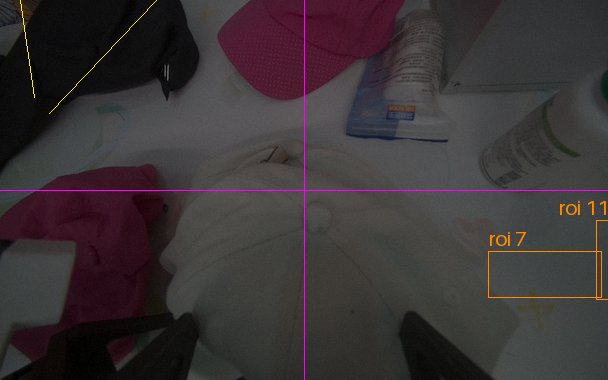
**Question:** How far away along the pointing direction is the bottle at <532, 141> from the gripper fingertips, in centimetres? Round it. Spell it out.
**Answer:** Nine centimetres

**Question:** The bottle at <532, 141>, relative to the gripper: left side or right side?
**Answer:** Right

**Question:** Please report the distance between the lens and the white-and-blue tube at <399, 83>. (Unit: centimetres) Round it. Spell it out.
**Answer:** Twenty centimetres

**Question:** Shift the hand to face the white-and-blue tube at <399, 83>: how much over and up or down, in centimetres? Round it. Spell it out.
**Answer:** Right: nine centimetres, up: nine centimetres

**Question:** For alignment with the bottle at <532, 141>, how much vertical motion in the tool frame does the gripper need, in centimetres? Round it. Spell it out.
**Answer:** Up: six centimetres

